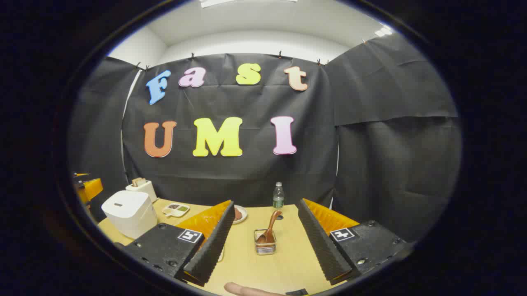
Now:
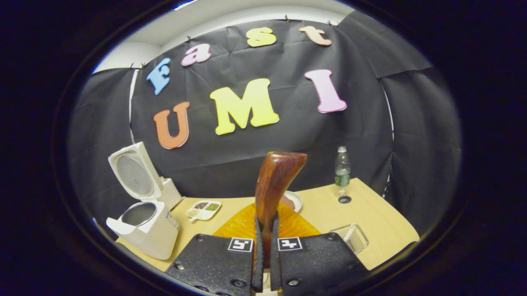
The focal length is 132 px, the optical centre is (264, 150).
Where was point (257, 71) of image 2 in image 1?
[235, 109]
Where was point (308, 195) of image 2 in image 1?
[253, 210]
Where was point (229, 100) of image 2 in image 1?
[207, 130]
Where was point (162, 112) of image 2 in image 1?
[152, 123]
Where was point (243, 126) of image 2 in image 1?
[214, 153]
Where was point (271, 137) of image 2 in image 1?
[233, 165]
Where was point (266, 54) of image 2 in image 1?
[246, 94]
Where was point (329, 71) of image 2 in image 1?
[292, 119]
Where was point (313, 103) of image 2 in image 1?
[270, 145]
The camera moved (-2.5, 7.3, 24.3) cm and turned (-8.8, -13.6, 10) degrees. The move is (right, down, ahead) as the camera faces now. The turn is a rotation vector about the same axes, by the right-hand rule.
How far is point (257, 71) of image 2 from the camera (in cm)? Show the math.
Match in image 1: (235, 109)
Lens distortion: too large to triangulate
Estimated depth ≈ 64.9 cm
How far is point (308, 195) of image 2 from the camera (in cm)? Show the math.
Match in image 1: (253, 210)
Lens distortion: too large to triangulate
Estimated depth ≈ 54.6 cm
